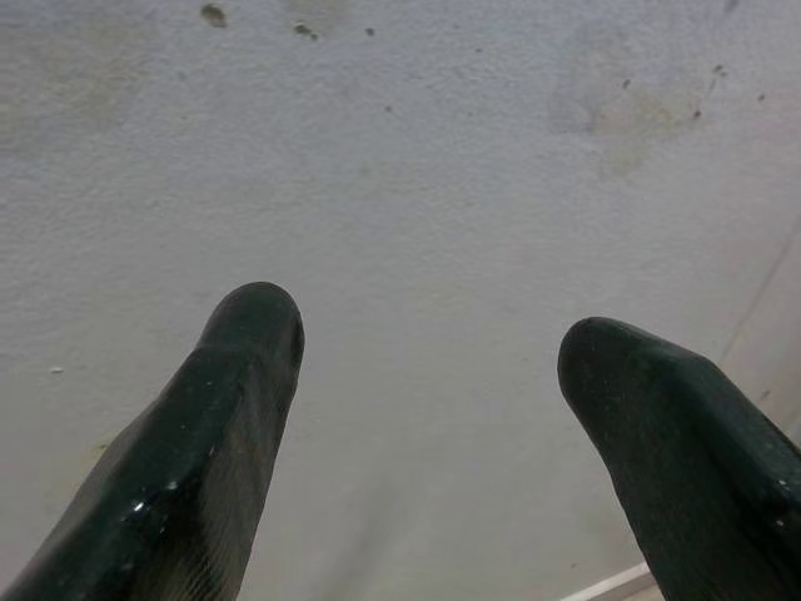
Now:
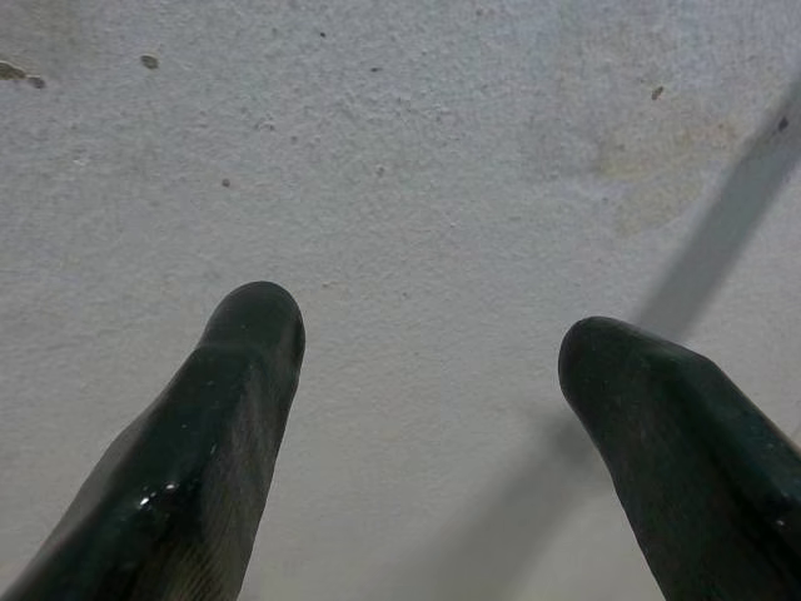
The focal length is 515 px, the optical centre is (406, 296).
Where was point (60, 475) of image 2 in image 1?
hidden
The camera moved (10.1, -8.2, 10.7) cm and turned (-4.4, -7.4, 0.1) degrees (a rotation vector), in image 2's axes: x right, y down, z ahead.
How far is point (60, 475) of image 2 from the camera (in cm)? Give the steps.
In image 1: hidden, so can't triangulate
Depth ≈ 19.1 cm
